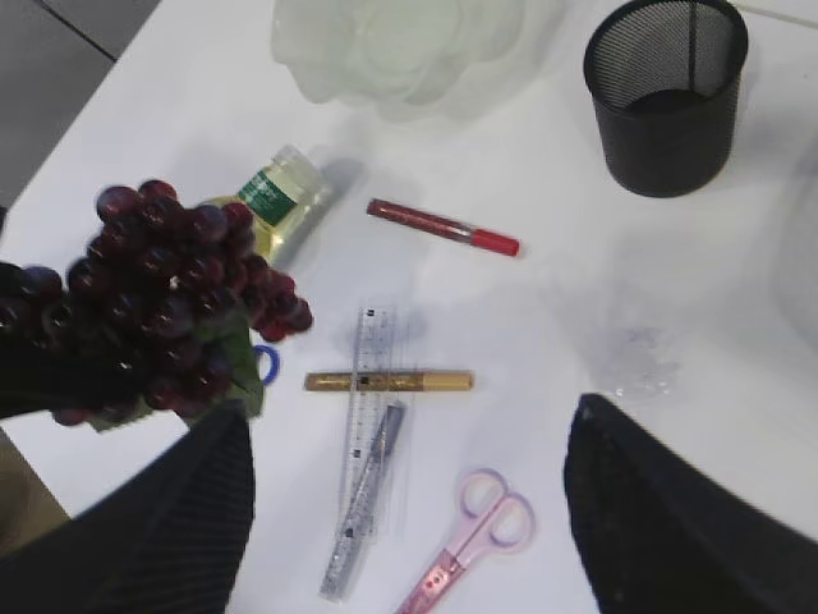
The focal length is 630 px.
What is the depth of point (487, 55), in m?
0.51
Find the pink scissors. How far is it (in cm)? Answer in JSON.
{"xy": [476, 537], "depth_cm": 39.4}
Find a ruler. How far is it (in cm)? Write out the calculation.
Position in the image: (376, 320)
Edges: (348, 417), (380, 420)
Apparent size = √((380 − 348)² + (420 − 417)²) = 32 px
True size ≈ 2.4 cm
Depth = focal length × true size ÷ apparent size = 630 × 2.4 ÷ 32 = 47.2 cm
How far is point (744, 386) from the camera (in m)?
0.36
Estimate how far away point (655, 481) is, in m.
0.09
